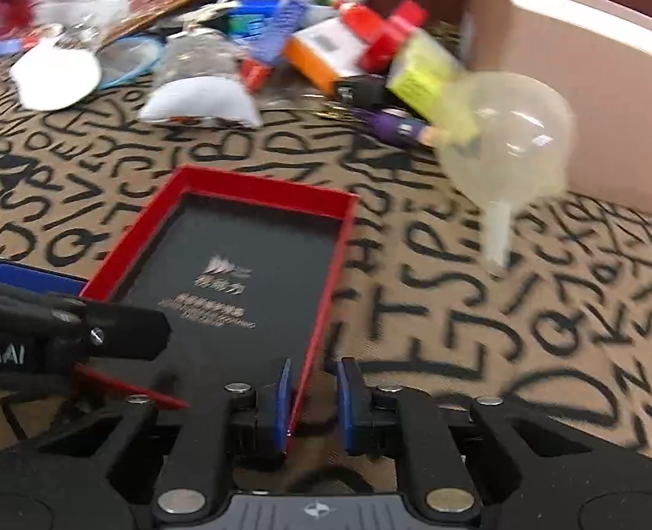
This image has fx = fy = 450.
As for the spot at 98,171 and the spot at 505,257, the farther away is the spot at 98,171.
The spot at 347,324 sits 0.195 m from the camera.
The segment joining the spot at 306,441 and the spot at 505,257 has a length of 0.141 m.
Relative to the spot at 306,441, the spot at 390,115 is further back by 0.156 m.
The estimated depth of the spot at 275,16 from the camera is 0.328 m.
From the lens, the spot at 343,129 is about 0.327 m away.
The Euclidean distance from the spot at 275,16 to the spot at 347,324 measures 0.266 m.
